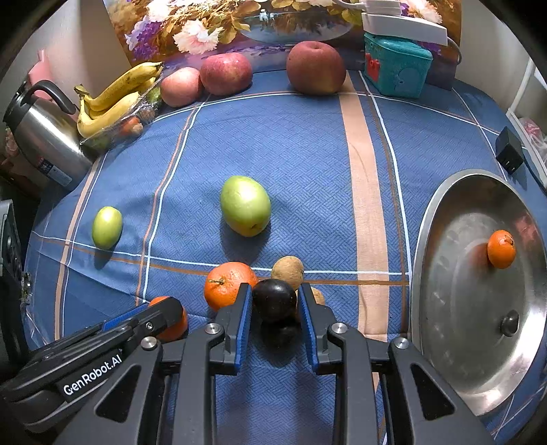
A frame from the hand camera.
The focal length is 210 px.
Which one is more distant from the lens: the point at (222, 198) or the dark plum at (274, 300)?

the point at (222, 198)

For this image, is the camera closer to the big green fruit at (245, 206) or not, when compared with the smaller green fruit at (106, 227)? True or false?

true

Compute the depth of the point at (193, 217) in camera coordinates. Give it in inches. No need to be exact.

7 in

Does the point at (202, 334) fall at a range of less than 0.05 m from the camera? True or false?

false

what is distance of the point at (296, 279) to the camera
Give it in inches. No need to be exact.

6 in

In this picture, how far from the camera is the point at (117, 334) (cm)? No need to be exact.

7 cm

